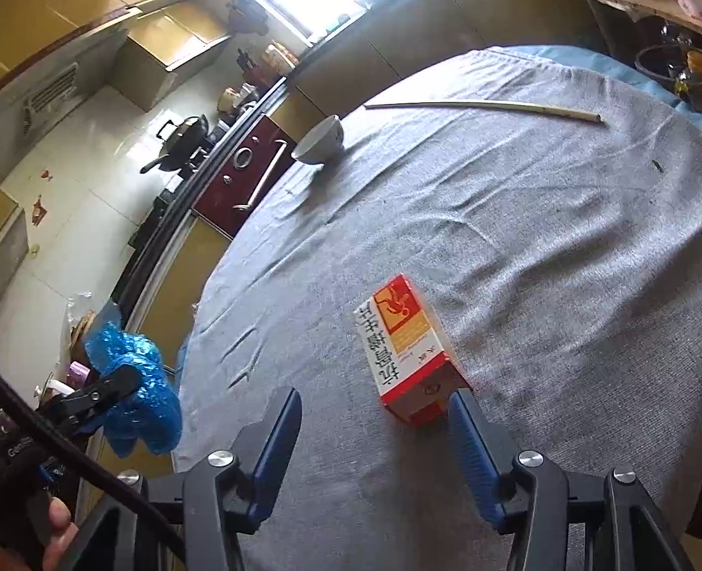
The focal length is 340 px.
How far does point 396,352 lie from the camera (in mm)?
191

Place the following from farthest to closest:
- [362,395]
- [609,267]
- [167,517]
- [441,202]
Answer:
[441,202], [362,395], [609,267], [167,517]

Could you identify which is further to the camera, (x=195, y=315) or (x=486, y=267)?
(x=195, y=315)

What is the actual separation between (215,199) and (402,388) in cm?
92.6

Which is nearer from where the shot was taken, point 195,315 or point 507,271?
point 507,271

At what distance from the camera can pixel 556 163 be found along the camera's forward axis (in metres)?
0.23

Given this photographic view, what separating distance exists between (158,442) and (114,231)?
133.9 cm

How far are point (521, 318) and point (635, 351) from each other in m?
0.08

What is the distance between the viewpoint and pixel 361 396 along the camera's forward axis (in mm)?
251

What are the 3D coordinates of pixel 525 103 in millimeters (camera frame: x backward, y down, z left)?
(-306, -215, -196)

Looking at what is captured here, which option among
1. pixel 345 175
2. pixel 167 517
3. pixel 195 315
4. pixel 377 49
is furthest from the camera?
pixel 377 49

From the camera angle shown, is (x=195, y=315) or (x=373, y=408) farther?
(x=195, y=315)

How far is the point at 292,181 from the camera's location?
2.332ft

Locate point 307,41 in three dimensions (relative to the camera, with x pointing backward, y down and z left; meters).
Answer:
(-1.677, -1.530, 0.294)

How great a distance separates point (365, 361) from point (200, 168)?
3.144 feet

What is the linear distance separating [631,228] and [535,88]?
251 mm

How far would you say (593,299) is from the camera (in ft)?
0.53

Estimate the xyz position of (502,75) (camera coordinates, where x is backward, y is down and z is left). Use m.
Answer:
(-0.376, -0.307, -0.210)

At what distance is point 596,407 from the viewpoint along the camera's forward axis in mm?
130

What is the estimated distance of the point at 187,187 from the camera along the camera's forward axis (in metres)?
0.90

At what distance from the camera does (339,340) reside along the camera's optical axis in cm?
30.7

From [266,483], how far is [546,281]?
19.8 cm

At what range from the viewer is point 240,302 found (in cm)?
53.3
